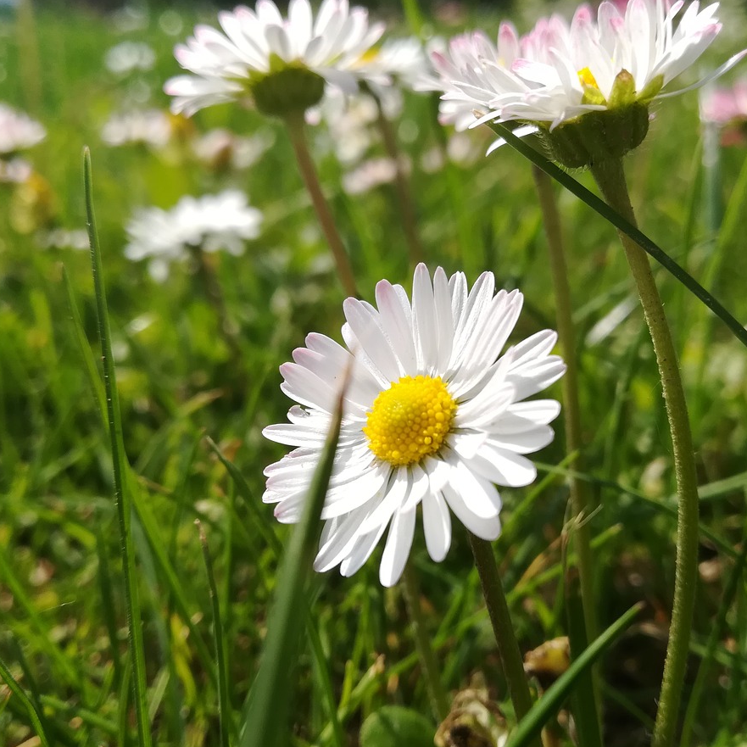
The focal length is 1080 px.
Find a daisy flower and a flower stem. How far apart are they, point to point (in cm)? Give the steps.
Daisy flower: at (415, 418), depth ~ 7.0 cm
Flower stem: at (320, 203), depth ~ 10.3 cm
Difference in the image plane ~ 2.1 cm
Depth difference = 10.3 - 7.0 = 3.3 cm
Distance = sqrt(difference in the image plane**2 + depth difference**2) = sqrt(2.1**2 + 3.3**2) = 3.9 cm
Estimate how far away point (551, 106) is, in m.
0.069
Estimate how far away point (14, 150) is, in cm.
20.9
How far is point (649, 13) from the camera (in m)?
0.070
